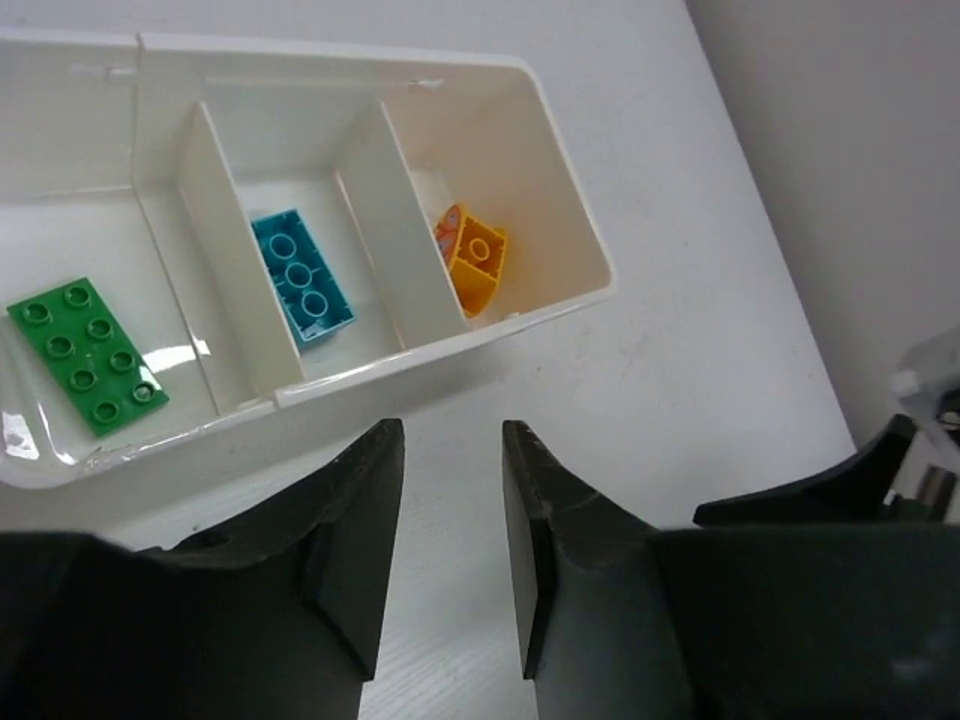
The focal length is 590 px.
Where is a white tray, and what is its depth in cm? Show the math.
Position in the image: (147, 146)
Endpoints: (307, 44), (307, 420)
Apparent size = 420 - 44 = 376 px
Real size ~ 17.3 cm
Depth = focal length * real size / apparent size = 590 * 17.3 / 376 = 27.1 cm
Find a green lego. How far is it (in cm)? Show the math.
Position in the image: (78, 338)
Endpoints: (46, 292), (133, 420)
Apparent size = sqrt((133 - 46)**2 + (420 - 292)**2) = 155 px
Real size ~ 6.3 cm
Depth = focal length * real size / apparent size = 590 * 6.3 / 155 = 24.0 cm
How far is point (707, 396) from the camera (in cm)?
50.1
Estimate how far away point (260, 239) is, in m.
0.29
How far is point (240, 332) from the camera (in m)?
0.28
